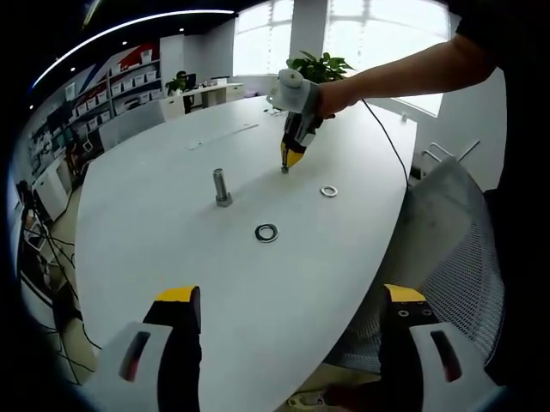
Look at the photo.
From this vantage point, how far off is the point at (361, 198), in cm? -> Roughly 34.8 cm from the viewpoint.
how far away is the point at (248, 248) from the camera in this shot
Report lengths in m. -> The camera is 0.252 m from the point at (248, 248).
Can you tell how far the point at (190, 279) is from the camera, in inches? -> 8.2 in, roughly.
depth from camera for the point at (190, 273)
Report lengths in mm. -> That's 213 mm.
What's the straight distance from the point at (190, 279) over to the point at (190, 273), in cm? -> I'd say 0.9 cm.
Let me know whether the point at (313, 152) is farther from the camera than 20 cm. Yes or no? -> Yes
